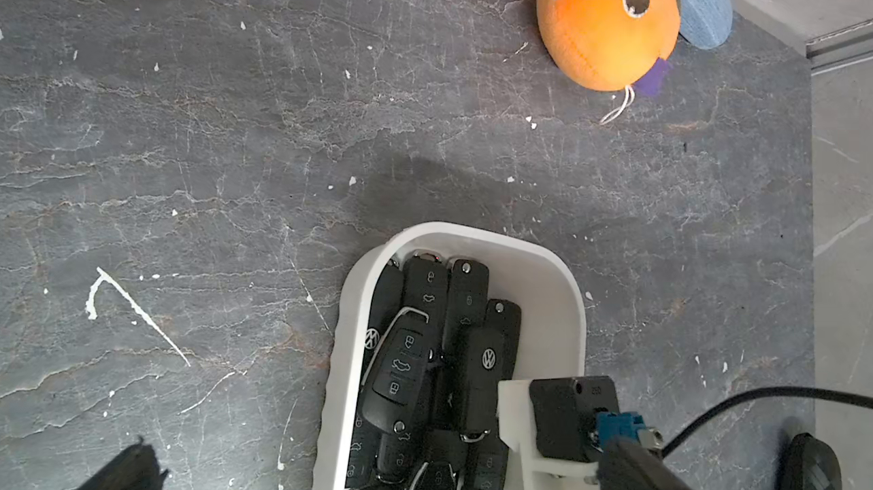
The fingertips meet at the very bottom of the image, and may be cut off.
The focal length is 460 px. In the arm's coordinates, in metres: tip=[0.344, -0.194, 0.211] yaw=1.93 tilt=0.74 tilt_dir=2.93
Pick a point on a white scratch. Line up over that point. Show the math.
White scratch: at (146, 317)
Spot straight below the gripper: (231, 352)
Gap right in the picture ≈ -0.046 m
Gap up in the picture ≈ 0.019 m
Picture right, in the arm's axes = (cos(yaw), sin(yaw)) = (cos(1.93), sin(1.93)) = (-0.352, 0.936)
Picture up, in the arm's axes = (-sin(yaw), cos(yaw)) = (-0.936, -0.352)
Move = gap right · picture right + gap up · picture up = -0.046 · (-0.352, 0.936) + 0.019 · (-0.936, -0.352) = (-0.002, -0.050) m
Goal = tip + move = (0.344, -0.194) + (-0.002, -0.050) = (0.342, -0.244) m
Distance to move = √((-0.002)² + (-0.050)²) = 0.050 m
Already lined up (within 0.02 m)? 0.050 ≥ 0.02, so no
